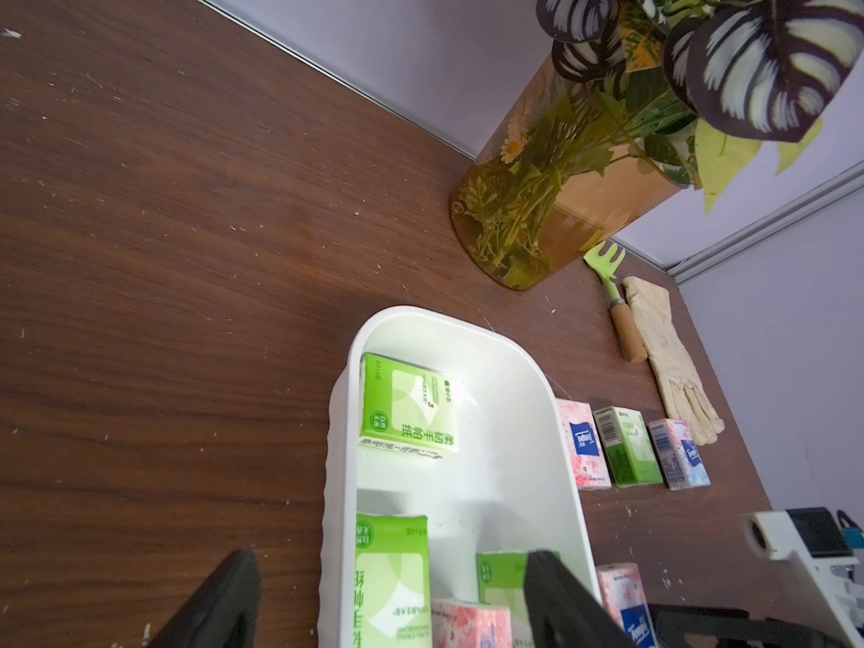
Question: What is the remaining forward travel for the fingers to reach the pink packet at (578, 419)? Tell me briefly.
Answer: 21.6 cm ahead.

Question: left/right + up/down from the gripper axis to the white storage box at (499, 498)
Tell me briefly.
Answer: Move 7.5 cm to the right and 13.1 cm down.

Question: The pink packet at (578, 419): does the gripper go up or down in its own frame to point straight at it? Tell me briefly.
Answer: Move the gripper down.

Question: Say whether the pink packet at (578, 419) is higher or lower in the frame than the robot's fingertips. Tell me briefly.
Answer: In the frame, the pink packet at (578, 419) appears higher than the robot's fingertips.

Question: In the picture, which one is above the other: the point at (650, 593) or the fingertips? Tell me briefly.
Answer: The fingertips appear above the point at (650, 593) in the picture.

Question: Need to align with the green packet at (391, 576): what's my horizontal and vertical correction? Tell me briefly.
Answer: About 0.5 cm to the left and 9.9 cm down.

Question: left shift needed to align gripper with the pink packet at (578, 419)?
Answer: No

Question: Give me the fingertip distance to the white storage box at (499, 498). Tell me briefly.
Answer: The gap is 20.5 cm.

